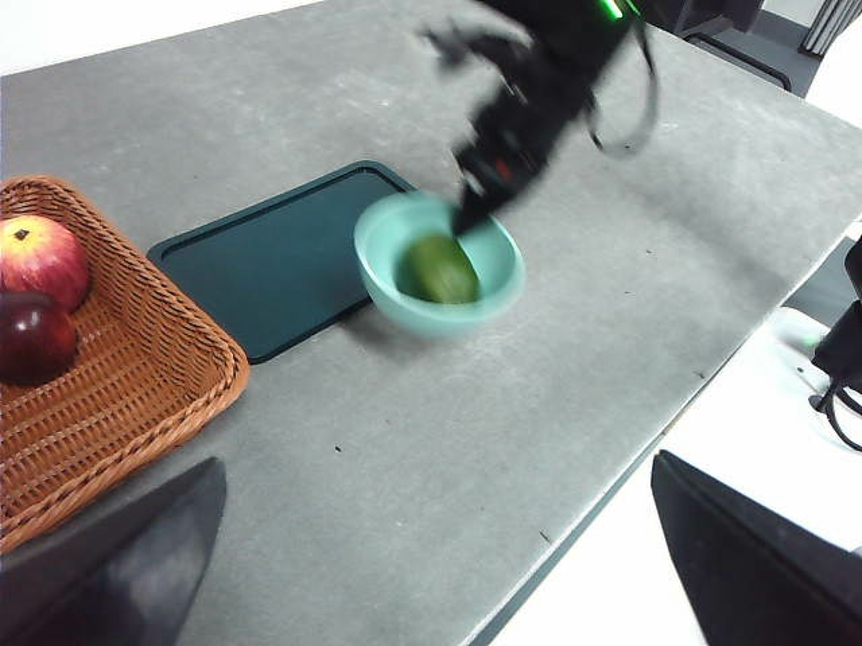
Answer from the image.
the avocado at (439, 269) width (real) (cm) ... 7
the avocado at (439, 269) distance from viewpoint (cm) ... 48
